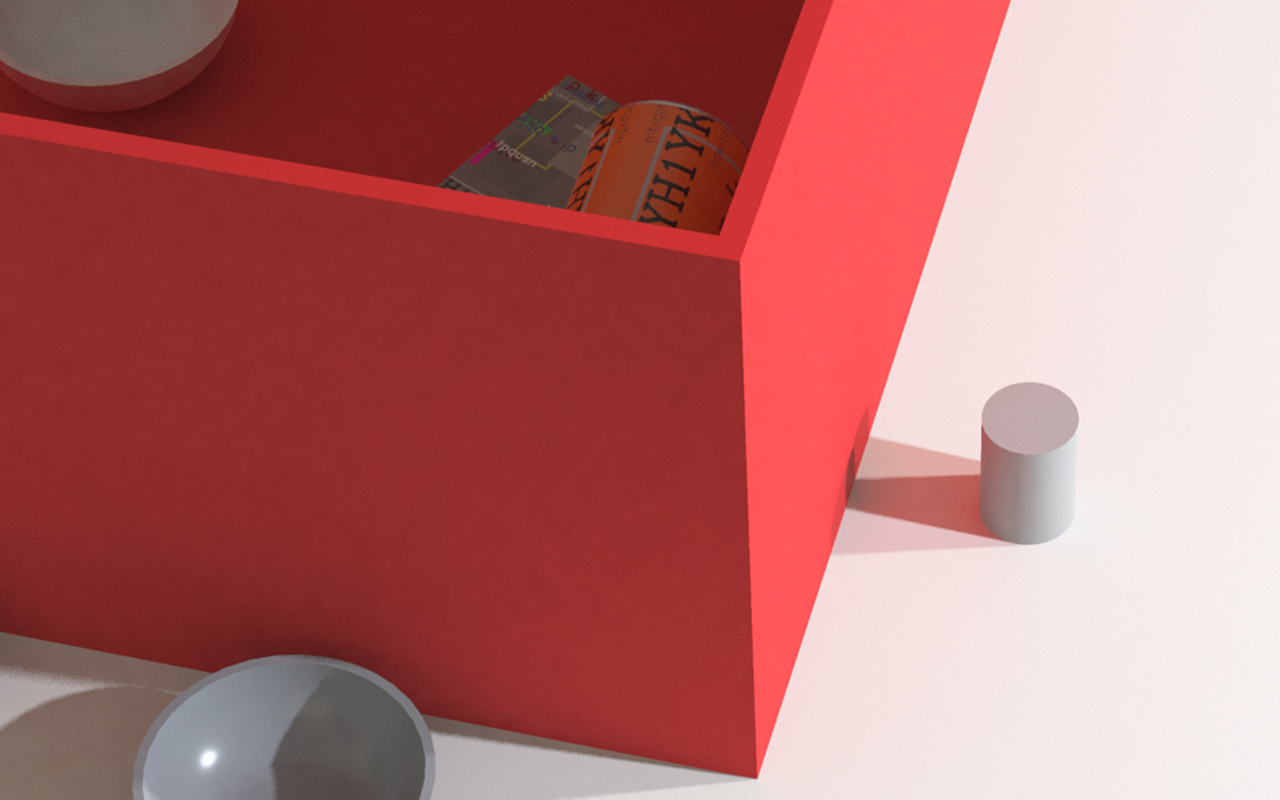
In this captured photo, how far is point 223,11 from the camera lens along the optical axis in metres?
1.648

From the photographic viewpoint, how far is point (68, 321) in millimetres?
1384

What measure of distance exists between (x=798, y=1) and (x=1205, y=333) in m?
0.199

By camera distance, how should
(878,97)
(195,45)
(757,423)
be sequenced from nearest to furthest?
(757,423)
(878,97)
(195,45)

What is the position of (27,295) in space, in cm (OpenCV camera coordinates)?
(-17.0, -2.9, 138.0)

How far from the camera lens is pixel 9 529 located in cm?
146.3

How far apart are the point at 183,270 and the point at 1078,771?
12.08 inches

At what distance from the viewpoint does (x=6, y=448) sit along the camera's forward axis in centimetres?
143.4

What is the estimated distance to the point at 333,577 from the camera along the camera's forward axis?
1.437 meters

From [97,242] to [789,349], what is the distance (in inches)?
7.64

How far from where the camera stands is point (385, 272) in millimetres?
1332

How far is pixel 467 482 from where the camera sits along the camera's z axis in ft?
4.555

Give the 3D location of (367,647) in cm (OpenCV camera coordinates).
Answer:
(-8.0, 7.3, 145.8)

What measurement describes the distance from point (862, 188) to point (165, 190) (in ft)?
0.745

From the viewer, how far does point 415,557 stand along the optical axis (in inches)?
55.90

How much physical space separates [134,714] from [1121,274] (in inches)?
13.74

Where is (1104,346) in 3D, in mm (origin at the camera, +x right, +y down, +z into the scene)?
(146, -17, 1564)

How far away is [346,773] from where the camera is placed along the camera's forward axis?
145.5 centimetres

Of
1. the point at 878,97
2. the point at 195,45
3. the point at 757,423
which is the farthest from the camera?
the point at 195,45

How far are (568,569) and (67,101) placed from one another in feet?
1.016

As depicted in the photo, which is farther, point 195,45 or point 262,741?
point 195,45

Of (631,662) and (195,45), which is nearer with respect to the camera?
(631,662)
